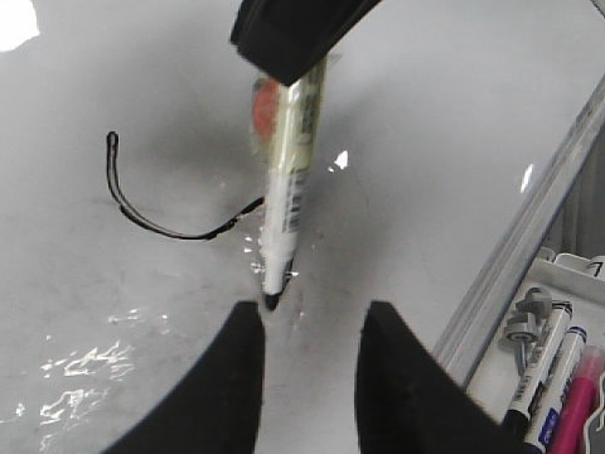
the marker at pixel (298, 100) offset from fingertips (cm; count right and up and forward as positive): [-0.2, 2.2, 9.9]
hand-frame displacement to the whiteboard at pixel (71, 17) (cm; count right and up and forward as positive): [-9.1, 4.2, 15.4]
